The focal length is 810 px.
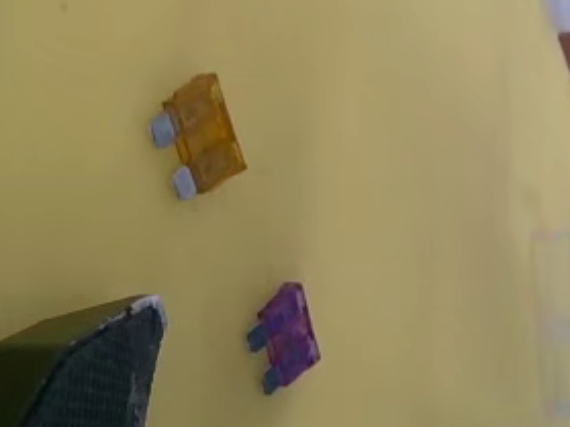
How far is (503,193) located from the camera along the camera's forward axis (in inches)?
13.29

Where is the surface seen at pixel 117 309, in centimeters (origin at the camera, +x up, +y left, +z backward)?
(-1.1, 1.8, -9.0)

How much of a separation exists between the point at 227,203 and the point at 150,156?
0.073 ft

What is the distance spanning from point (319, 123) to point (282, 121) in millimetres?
18

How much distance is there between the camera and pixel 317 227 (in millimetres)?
180

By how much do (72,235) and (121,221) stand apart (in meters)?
0.011

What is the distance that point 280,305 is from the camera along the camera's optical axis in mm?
155

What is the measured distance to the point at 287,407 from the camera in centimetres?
16.1

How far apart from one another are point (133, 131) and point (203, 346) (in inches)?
1.49

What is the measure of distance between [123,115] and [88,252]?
2.3 centimetres

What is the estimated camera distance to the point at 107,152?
123 mm

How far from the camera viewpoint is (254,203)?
15.7 centimetres

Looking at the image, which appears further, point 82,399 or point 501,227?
point 501,227

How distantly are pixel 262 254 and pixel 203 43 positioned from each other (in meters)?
0.041

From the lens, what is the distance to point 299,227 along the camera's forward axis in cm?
17.2

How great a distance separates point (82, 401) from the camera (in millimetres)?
76

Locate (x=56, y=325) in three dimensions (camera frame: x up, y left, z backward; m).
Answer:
(-0.012, 0.024, -0.085)

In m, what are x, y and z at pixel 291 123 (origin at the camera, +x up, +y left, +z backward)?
(0.019, -0.002, -0.174)

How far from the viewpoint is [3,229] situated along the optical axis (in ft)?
0.339
